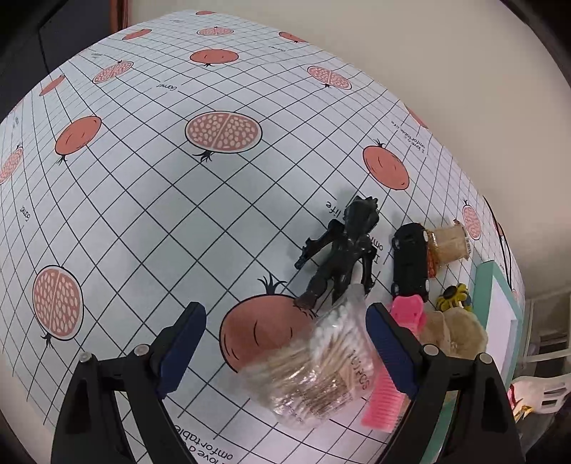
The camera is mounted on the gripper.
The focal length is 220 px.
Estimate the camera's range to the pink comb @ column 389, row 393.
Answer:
11.5 cm.
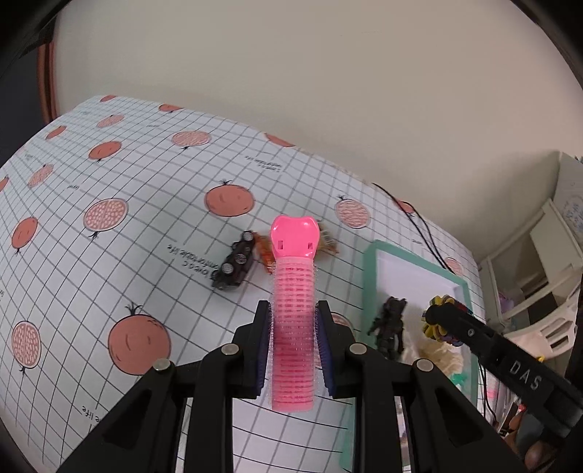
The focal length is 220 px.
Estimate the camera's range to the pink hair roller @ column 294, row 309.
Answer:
11.0 cm.
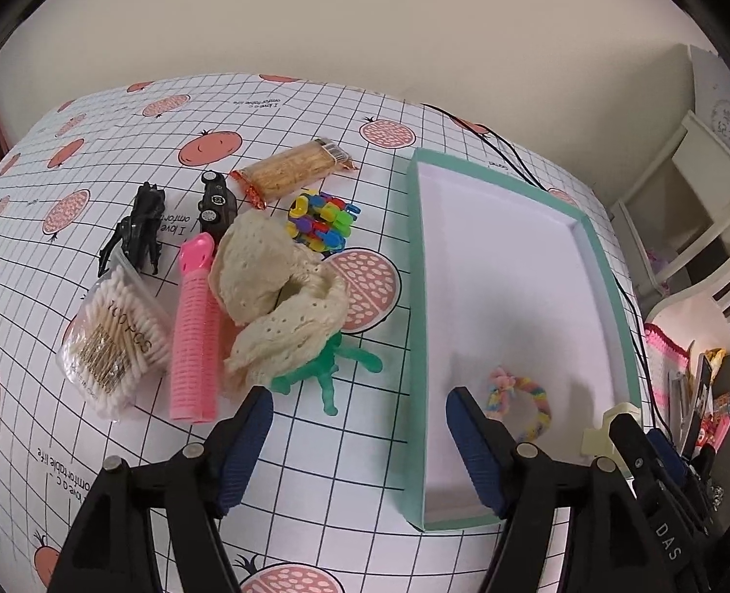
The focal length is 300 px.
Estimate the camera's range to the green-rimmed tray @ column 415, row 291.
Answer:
19.5 cm.
